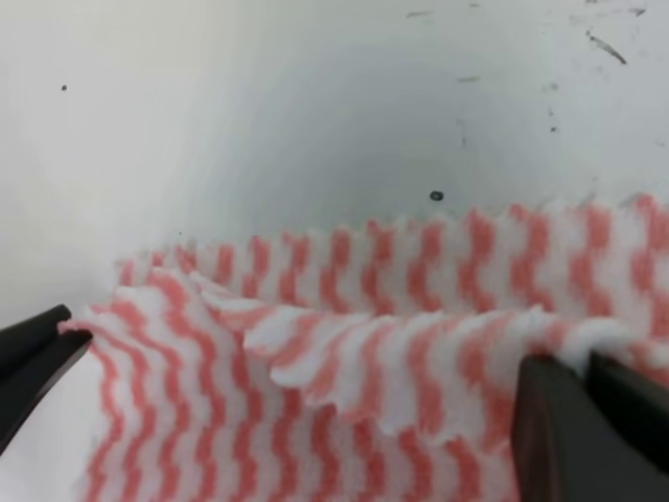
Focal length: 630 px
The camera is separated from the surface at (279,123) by 8.6 inches.
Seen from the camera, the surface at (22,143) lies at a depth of 10.8 inches.
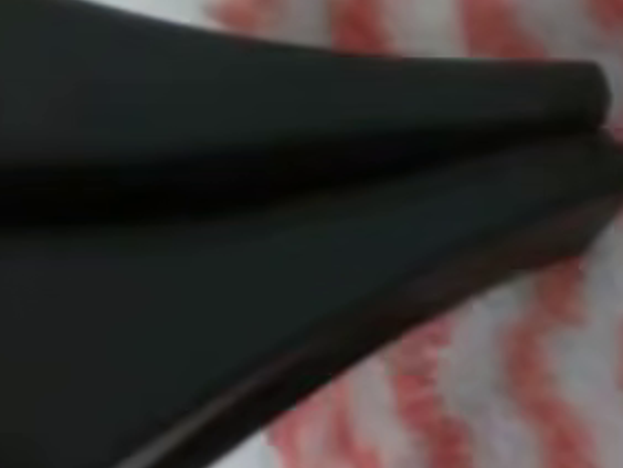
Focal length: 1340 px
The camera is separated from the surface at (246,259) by 4.5 inches.
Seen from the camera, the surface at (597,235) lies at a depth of 6.1 inches.
